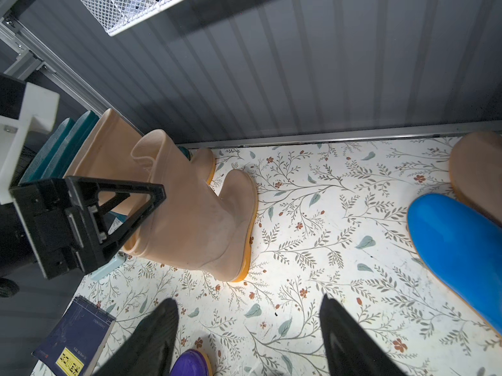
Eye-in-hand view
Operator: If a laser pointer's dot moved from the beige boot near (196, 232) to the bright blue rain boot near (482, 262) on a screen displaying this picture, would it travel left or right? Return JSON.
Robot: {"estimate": "right"}
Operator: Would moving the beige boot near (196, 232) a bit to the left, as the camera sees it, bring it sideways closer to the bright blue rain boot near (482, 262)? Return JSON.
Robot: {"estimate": "no"}
